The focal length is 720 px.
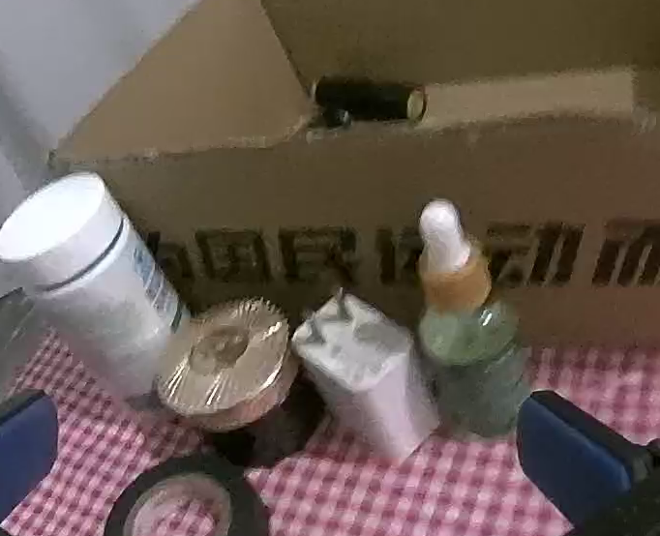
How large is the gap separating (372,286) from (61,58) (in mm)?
1250

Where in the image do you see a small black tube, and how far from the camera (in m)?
(368, 100), 0.436 m

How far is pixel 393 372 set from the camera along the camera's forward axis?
0.792 feet

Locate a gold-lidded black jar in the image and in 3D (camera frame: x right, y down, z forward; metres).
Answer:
[223, 359], at (-0.041, 0.036, 0.276)

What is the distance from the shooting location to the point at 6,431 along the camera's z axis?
10.1 cm

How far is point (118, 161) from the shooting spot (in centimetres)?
27.5

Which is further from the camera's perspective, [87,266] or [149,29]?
[149,29]

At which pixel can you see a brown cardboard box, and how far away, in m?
(566, 180), 0.213 m

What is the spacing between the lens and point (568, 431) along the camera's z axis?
4.27 inches

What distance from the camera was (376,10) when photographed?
16.86 inches

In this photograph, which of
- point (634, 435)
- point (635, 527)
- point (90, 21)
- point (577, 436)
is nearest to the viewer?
point (635, 527)

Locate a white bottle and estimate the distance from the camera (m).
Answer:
(92, 286), 0.269 m

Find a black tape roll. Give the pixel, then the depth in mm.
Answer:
[186, 523], 273 mm

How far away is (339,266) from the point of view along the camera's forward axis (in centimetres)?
28.0

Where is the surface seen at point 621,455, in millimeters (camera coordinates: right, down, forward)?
(42, 27, 94)

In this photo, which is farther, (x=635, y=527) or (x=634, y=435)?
(x=634, y=435)

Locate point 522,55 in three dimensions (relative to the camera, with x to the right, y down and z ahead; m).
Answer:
(0.118, -0.128, 0.416)

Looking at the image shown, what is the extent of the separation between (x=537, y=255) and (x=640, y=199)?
0.145 ft

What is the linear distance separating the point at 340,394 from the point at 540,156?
0.108m

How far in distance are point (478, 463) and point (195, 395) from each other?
4.30 inches

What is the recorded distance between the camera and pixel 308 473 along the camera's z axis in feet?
0.905

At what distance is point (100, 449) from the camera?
322mm

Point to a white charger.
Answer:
(368, 378)
